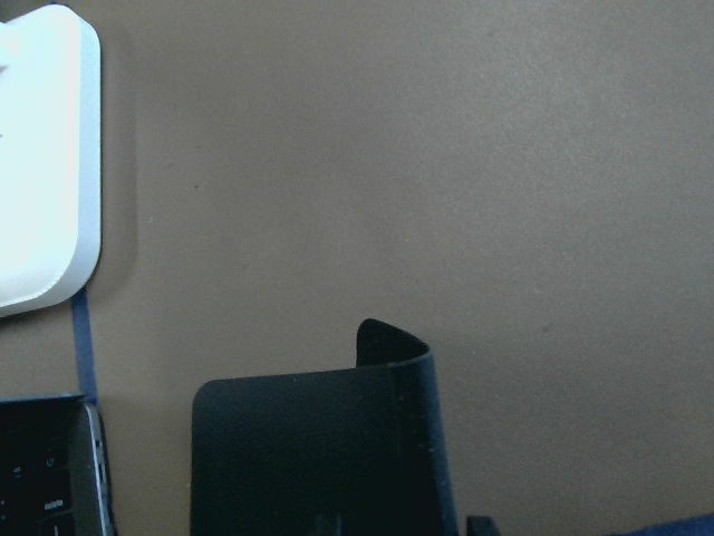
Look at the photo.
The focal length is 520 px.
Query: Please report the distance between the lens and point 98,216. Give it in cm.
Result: About 25.6 cm.
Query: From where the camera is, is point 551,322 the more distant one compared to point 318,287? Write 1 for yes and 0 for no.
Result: 0
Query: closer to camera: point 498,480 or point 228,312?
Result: Point 498,480.
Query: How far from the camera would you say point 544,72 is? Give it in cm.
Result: About 21.1 cm.
